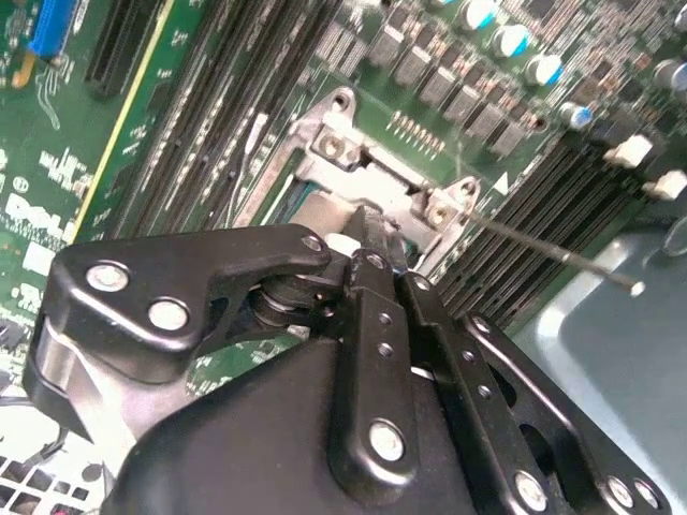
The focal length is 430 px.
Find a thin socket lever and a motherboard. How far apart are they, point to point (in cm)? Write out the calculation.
Thin socket lever: at (552, 251), depth ≈ 17.2 cm
Motherboard: at (158, 117), depth ≈ 14.2 cm
Offset across the image ≈ 15.4 cm
Depth offset = 17.2 − 14.2 = 3.0 cm
Total distance = √(offset across the image² + depth offset²) = √(15.4² + 3.0²) = 15.7 cm
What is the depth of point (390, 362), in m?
0.079
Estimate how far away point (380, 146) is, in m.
0.152
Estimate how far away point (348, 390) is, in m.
0.069
